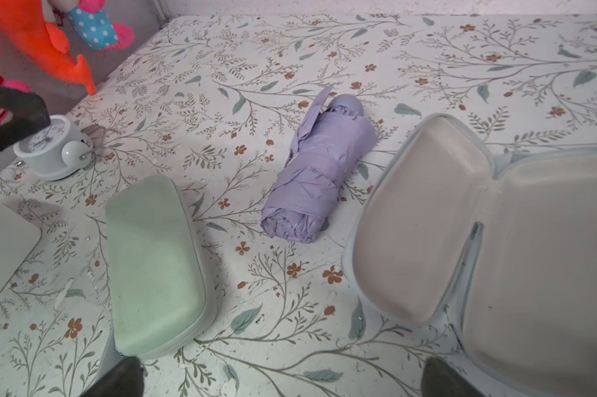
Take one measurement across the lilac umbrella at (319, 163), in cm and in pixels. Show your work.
Physical size ≈ 16.6 cm
Endpoints: (277, 236), (357, 99)
Size in pixels = √((357 − 277)² + (236 − 99)²) = 159 px
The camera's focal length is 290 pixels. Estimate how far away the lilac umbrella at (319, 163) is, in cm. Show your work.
Depth = focal length × physical size / size in pixels = 290 × 16.6 / 159 = 30.3 cm
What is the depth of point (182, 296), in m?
0.228
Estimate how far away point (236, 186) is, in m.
0.339
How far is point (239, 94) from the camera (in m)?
0.442
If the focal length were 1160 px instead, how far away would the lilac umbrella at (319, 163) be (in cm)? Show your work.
Depth = focal length × physical size / size in pixels = 1160 × 16.6 / 159 = 121.1 cm
